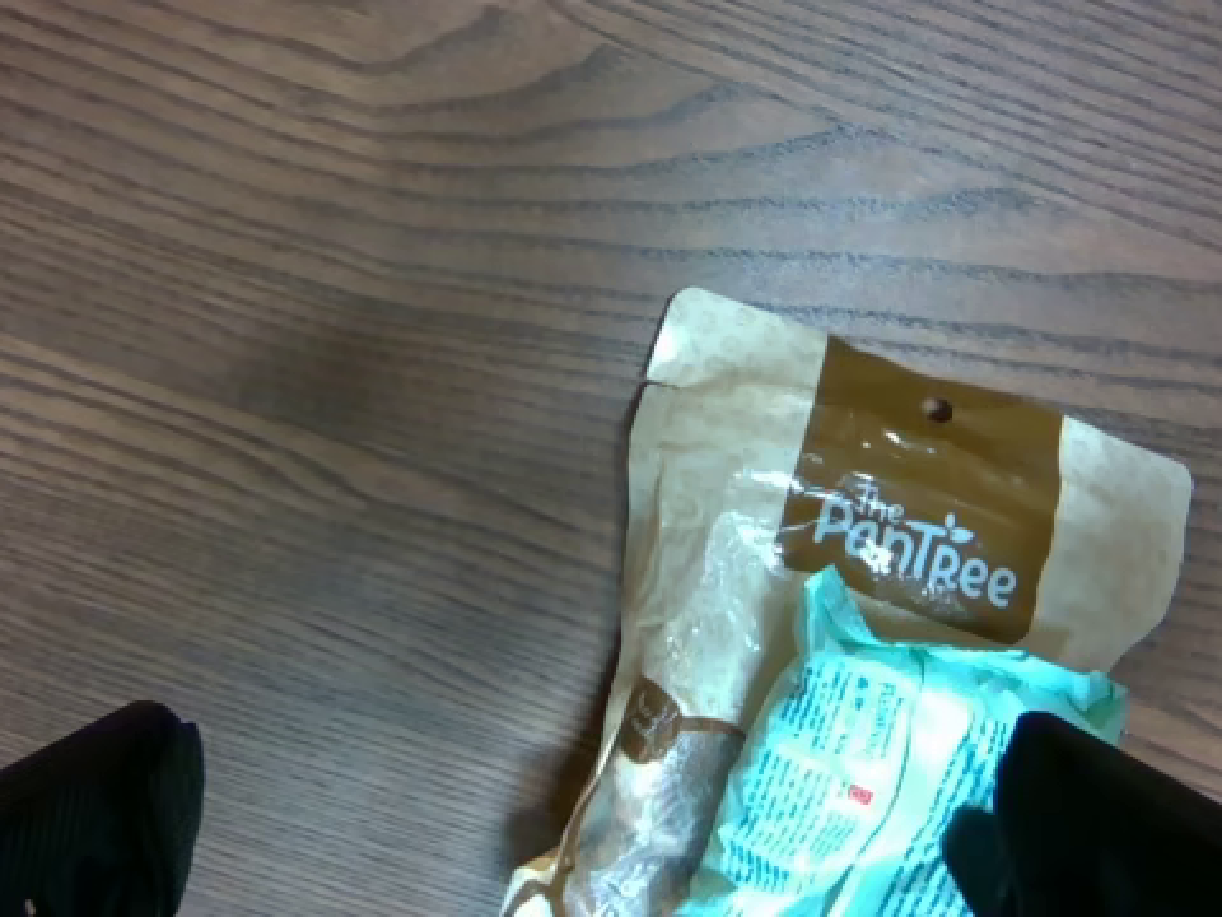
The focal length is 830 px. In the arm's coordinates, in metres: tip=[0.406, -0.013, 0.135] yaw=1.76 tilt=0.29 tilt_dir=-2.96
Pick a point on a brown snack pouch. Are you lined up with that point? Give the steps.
Brown snack pouch: pixel (991, 518)
Going straight down, the gripper lands at: (579, 495)
Error right in the image ≈ 0.106 m
Error up in the image ≈ 0.001 m
Image right, in the arm's axes = (cos(yaw), sin(yaw)) = (cos(1.76), sin(1.76)) = (-0.188, 0.982)
Image up, in the arm's axes = (-sin(yaw), cos(yaw)) = (-0.982, -0.188)
Move = error right × image right + error up × image up = 0.106 × (-0.188, 0.982) + 0.001 × (-0.982, -0.188) = (-0.021, 0.104) m
New position = tip + move = (0.406, -0.013) + (-0.021, 0.104) = (0.385, 0.091) m
Length of the move = √((-0.021)² + 0.104²) = 0.106 m
Lined up (within 0.02 m)? 0.106 ≥ 0.02, so no
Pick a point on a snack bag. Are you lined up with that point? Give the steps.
Snack bag: pixel (877, 742)
Going straight down, the gripper lands at: (579, 495)
Error right in the image ≈ 0.070 m
Error up in the image ≈ -0.046 m
Image right, in the arm's axes = (cos(yaw), sin(yaw)) = (cos(1.76), sin(1.76)) = (-0.188, 0.982)
Image up, in the arm's axes = (-sin(yaw), cos(yaw)) = (-0.982, -0.188)
Move = error right × image right + error up × image up = 0.070 × (-0.188, 0.982) + (-0.046) × (-0.982, -0.188) = (0.032, 0.077) m
New position = tip + move = (0.406, -0.013) + (0.032, 0.077) = (0.438, 0.064) m
Length of the move = √(0.032² + 0.077²) = 0.083 m
Lined up (within 0.02 m)? 0.083 ≥ 0.02, so no
